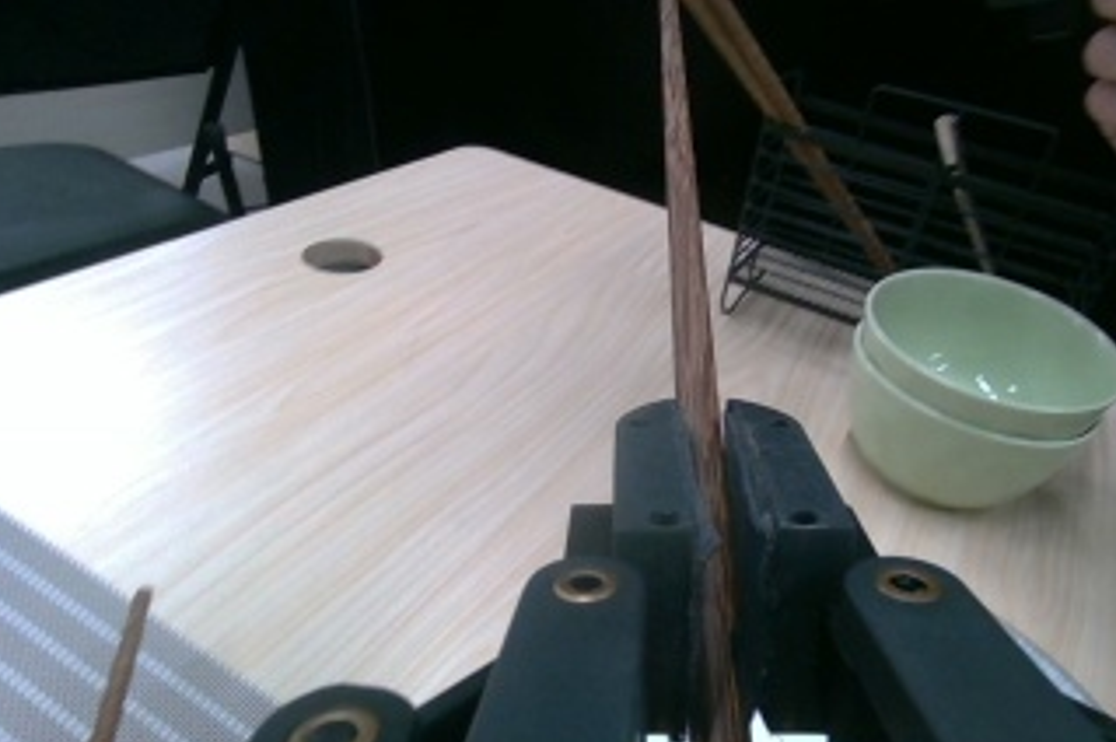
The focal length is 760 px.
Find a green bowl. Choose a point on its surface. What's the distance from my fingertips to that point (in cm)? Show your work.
Where the fingertips would meet: pixel (695, 466), depth ≈ 11.4 cm
Green bowl: pixel (967, 467), depth ≈ 34.5 cm
Ahead = object depth - fingertip depth = 34.5 - 11.4 = 23.1 cm
Right of the fingertips ≈ 14.4 cm
Down from the fingertips ≈ 1.6 cm
Total distance = √(ahead² + right² + down²) = √(23.1² + 14.4² + 1.6²) = 27.3 cm
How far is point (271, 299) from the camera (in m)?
0.439
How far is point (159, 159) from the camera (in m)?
1.590
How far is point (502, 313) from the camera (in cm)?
46.7
